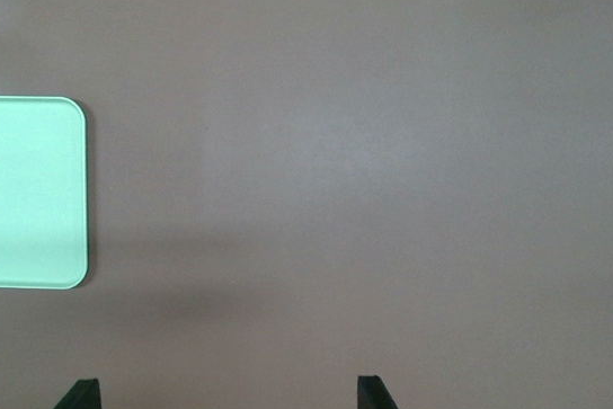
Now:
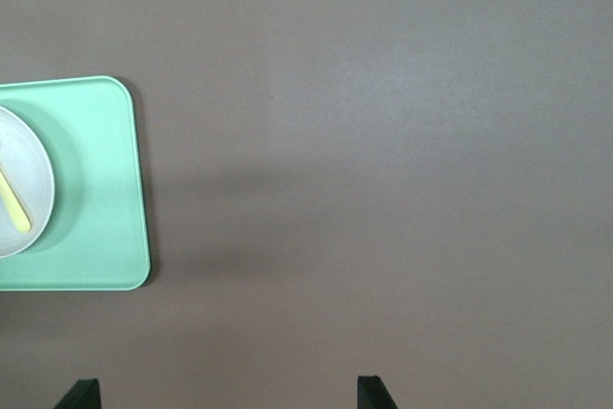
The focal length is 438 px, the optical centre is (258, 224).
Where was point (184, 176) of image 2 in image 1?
[125, 190]
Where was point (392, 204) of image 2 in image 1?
[302, 225]
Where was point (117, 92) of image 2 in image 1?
[72, 113]
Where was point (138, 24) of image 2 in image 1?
[96, 58]
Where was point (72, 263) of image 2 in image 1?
[12, 263]
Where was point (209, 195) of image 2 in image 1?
[146, 208]
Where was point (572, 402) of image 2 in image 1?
[446, 404]
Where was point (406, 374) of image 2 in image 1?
[309, 377]
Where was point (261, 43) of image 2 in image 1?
[201, 84]
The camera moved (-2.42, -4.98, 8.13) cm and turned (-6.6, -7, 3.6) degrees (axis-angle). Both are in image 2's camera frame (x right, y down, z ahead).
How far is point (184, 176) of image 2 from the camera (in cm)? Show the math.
Same point in image 1: (125, 190)
Lens distortion: small
With the camera's turn undone = (125, 190) rotated by (6.6, 7, -3.6) degrees = (177, 147)
Parallax in y = 147 - 176 = -29 px
Pixels from centre = 147 - 224 = -77 px
Depth = (focal length * move down - pixels from centre * move ahead) / parallax = (438 * (-4.98) - (-77) * 8.13) / (-29) = (-2181.24 - (-626.01)) / (-29) = -1555.23 / (-29) = 53.6 cm
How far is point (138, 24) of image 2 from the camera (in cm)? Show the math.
Same point in image 1: (96, 58)
Lens distortion: small
With the camera's turn undone = (96, 58) rotated by (6.6, 7, -3.6) degrees = (136, 15)
Parallax in y = 15 - 24 = -9 px, too small to triangulate
Depth ≈ 49.7 cm
